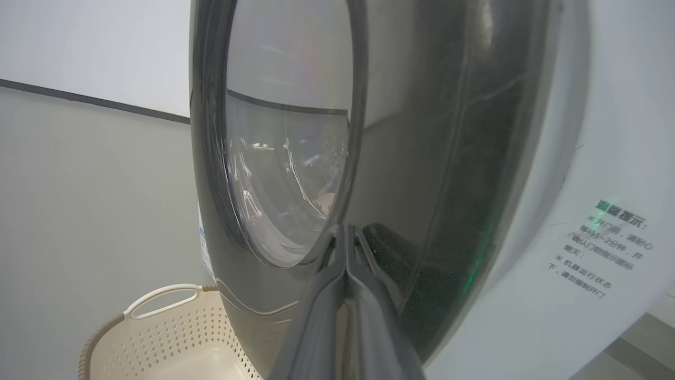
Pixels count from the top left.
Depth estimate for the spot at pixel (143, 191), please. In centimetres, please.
Estimated at 81 centimetres.

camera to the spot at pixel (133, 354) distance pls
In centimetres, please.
Looks like 38 centimetres.

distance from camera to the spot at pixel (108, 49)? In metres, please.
1.25 metres.

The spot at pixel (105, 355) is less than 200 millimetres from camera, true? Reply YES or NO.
NO

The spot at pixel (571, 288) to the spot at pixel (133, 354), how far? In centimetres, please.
That's roughly 53 centimetres.

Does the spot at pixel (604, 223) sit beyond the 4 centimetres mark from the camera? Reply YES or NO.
YES

